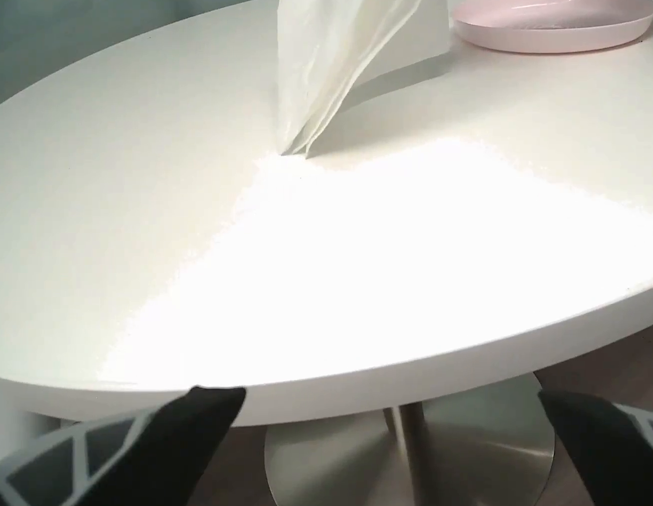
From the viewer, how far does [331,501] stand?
859 millimetres

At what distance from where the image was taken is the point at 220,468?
97.3 cm

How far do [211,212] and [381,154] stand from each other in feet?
0.321

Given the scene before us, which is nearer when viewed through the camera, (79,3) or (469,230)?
(469,230)

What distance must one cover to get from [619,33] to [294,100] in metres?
0.259

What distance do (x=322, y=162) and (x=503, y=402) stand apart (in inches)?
32.67

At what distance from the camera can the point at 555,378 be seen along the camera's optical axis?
966mm

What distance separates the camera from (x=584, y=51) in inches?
13.65

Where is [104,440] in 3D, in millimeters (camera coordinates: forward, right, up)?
(84, -39, -33)

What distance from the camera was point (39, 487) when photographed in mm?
73

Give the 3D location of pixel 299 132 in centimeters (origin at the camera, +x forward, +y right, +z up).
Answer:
(29.4, -1.7, 7.2)

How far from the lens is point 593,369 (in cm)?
95.9

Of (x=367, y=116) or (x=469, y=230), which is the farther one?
(x=367, y=116)

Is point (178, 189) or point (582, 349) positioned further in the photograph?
point (178, 189)

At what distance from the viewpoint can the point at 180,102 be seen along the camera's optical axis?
43.0 cm

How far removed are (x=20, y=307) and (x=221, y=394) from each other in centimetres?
16.8

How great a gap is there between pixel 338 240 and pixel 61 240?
6.35 inches

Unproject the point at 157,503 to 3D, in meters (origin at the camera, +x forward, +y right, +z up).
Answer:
(0.085, -0.031, -0.045)

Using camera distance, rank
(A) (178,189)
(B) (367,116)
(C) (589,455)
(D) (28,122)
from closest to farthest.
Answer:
1. (C) (589,455)
2. (A) (178,189)
3. (B) (367,116)
4. (D) (28,122)

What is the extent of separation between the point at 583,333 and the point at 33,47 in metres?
0.992

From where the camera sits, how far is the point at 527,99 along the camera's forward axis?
299mm

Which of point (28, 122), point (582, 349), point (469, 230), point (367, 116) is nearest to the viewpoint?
point (582, 349)

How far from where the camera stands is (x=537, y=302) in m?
0.161
